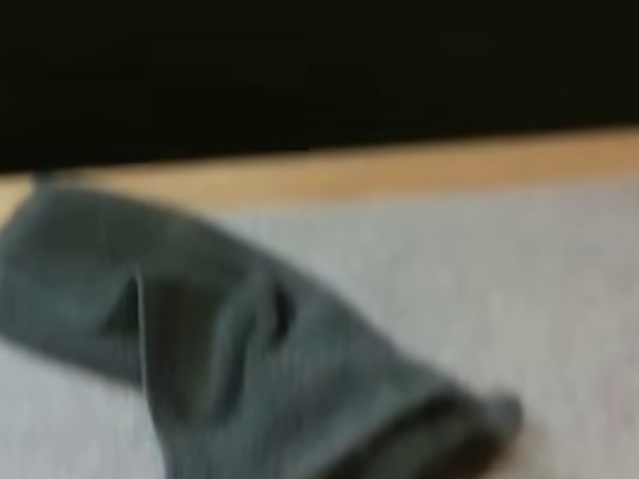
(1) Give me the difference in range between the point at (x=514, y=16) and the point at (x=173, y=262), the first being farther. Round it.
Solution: approximately 48 cm
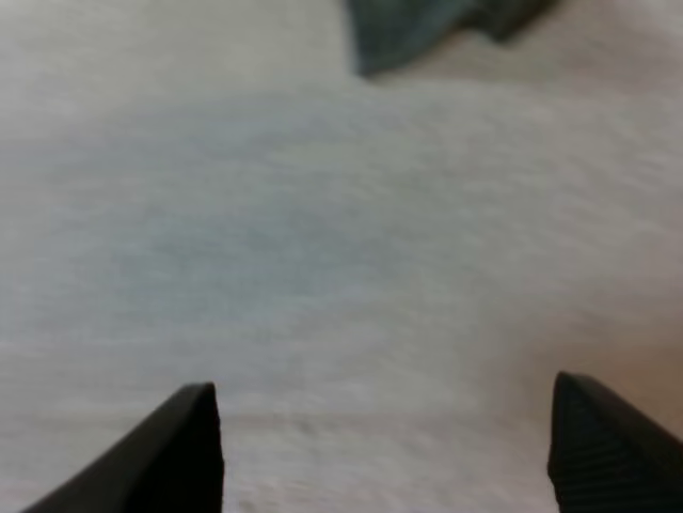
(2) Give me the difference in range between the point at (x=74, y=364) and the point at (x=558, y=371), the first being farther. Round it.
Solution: approximately 7 cm
